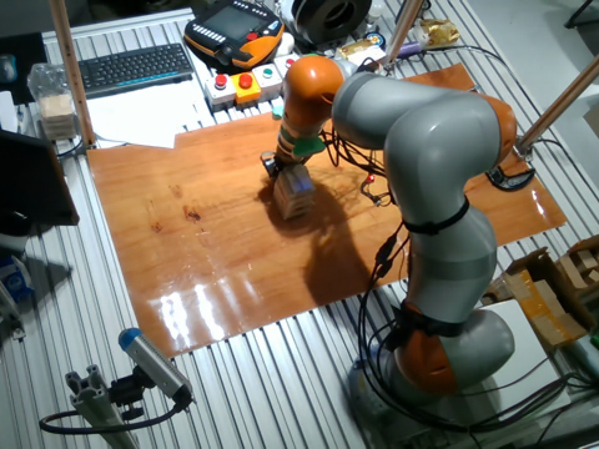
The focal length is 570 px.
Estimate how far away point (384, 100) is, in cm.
97.0
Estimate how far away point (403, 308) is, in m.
0.988
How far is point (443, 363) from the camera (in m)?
0.945
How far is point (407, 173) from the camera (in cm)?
84.0
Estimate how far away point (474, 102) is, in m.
0.849
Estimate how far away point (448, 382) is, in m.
0.956
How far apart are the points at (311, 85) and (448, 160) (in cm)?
39.3
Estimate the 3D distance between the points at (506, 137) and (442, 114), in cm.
10.8
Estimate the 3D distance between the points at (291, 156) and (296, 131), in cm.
11.8
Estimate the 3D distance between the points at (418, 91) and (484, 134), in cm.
16.7
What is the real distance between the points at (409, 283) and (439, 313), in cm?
7.7
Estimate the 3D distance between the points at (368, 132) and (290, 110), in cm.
26.9
